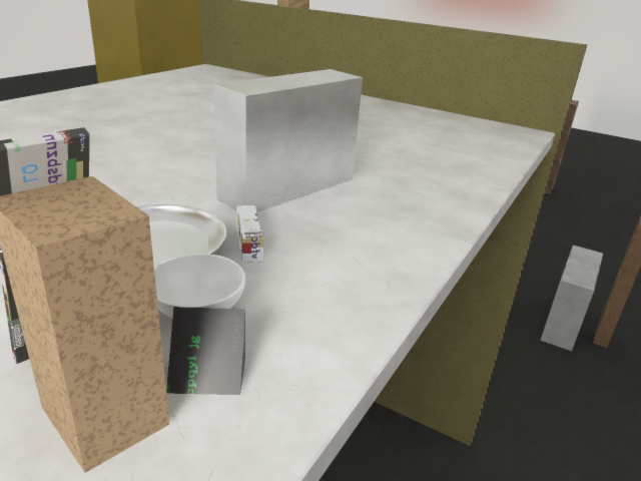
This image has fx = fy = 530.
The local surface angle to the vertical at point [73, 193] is 90°.
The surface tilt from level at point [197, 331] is 49°.
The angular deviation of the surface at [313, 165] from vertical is 0°.
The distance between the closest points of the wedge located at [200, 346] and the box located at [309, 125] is 24.5 cm.
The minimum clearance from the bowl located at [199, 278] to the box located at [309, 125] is 14.3 cm.
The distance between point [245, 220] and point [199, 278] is 9.2 cm.
